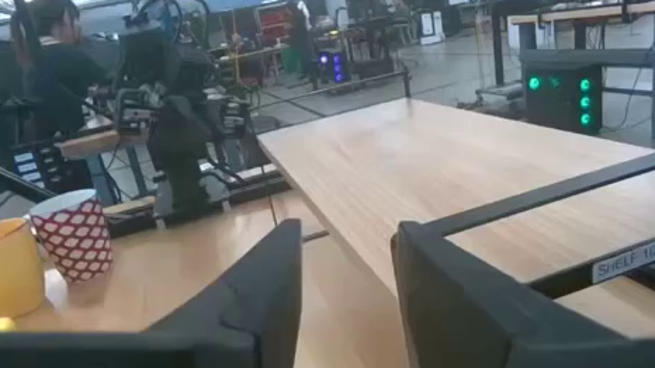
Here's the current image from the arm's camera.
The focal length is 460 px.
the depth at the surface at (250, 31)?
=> About 420.2 cm
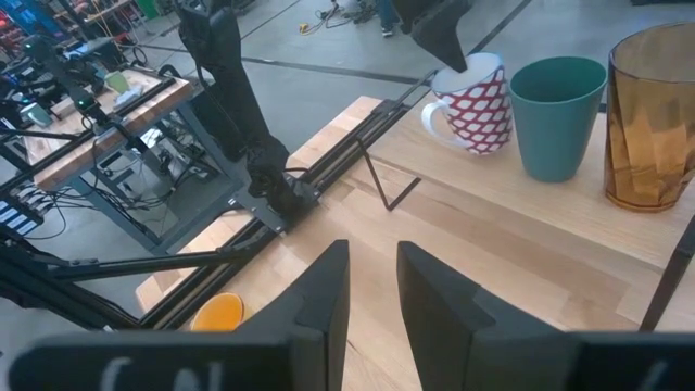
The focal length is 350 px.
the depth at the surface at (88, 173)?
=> About 157.7 cm
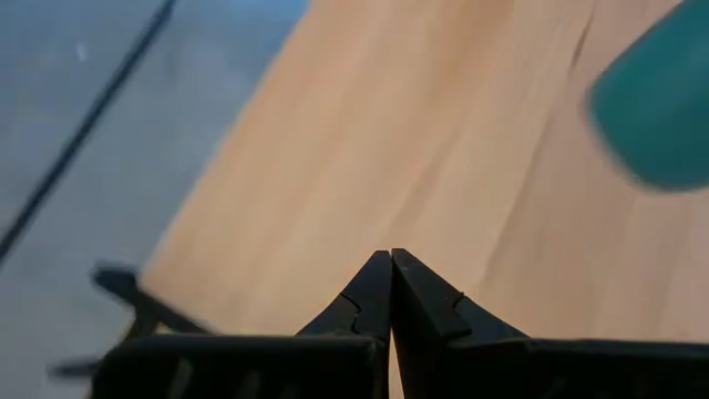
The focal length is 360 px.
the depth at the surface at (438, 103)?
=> About 23.9 cm
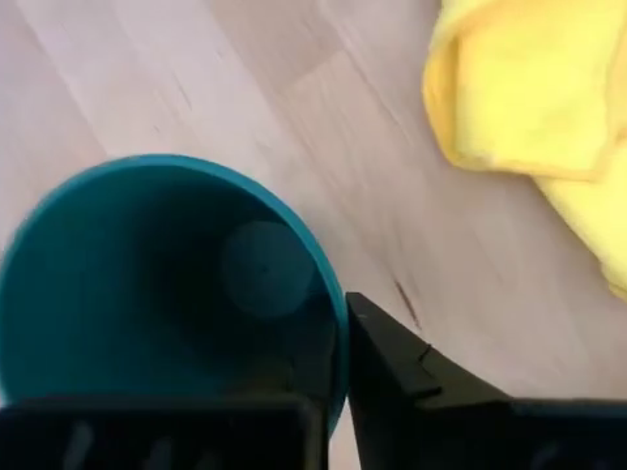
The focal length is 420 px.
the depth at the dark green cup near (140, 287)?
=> About 14.2 cm
